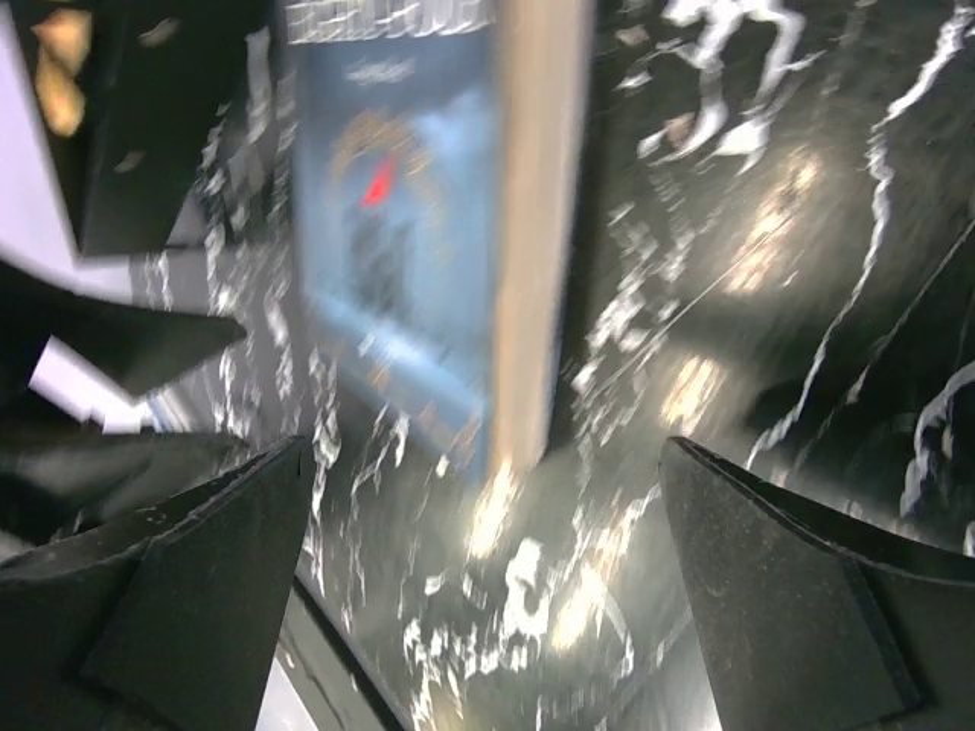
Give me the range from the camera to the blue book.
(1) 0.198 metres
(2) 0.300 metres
1
